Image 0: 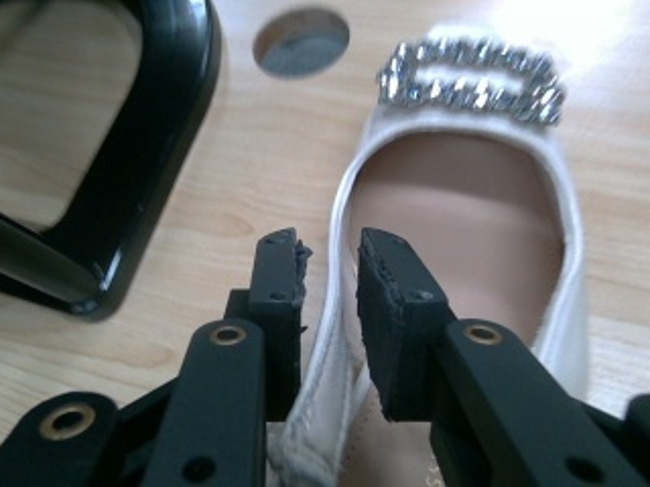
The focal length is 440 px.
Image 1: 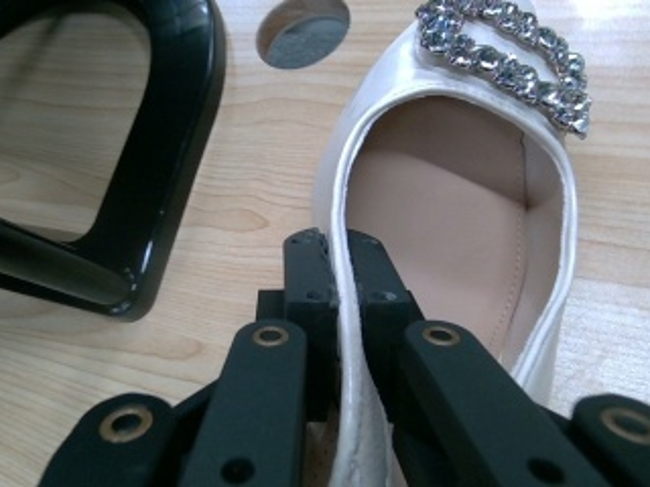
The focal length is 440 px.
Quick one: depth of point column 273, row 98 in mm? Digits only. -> 213
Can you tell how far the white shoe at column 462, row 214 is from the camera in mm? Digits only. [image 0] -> 173
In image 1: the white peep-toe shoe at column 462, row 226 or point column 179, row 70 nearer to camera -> white peep-toe shoe at column 462, row 226
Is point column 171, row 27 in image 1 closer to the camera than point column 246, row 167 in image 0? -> No.
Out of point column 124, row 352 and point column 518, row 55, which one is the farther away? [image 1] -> point column 124, row 352
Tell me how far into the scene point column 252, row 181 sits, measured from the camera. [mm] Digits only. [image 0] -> 192
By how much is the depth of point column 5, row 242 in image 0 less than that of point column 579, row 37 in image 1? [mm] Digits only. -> 57
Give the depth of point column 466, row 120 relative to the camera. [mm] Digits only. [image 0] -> 162
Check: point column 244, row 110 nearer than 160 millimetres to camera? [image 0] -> No.
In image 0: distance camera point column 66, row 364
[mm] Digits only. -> 170
